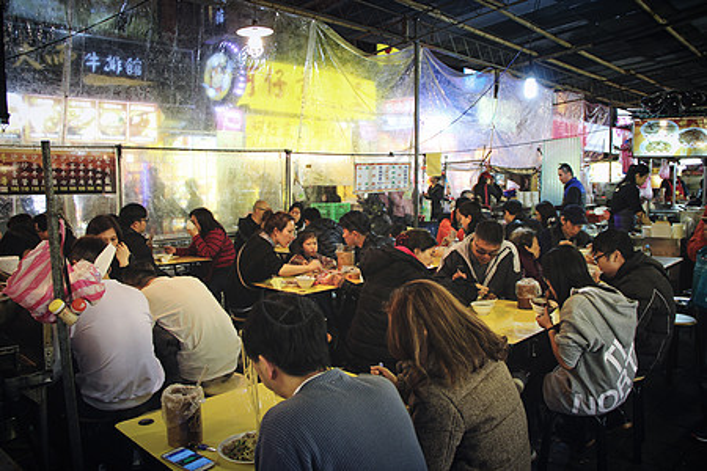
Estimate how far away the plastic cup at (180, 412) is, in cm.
218.6
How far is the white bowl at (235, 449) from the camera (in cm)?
208.0
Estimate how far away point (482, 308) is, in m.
4.172
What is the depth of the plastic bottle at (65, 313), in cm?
235.4
